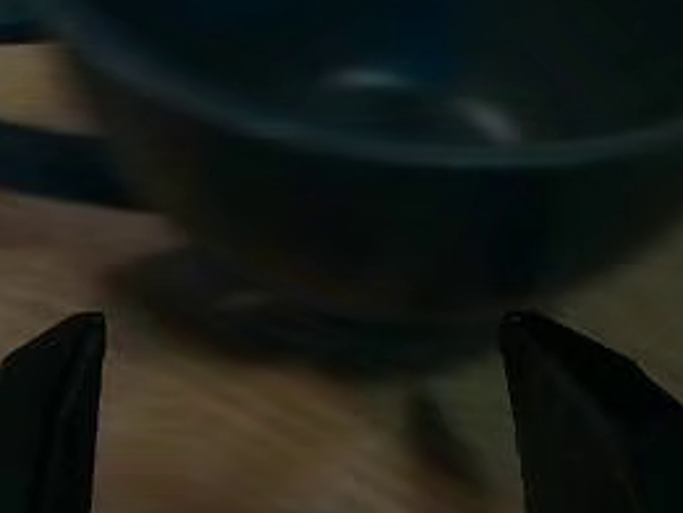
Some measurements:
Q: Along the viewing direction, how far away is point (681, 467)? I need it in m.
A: 0.084m.
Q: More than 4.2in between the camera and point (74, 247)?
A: Yes.
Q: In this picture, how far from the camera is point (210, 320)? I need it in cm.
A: 15.2cm.
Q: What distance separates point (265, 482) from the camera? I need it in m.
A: 0.136m.
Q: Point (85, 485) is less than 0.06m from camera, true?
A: No.
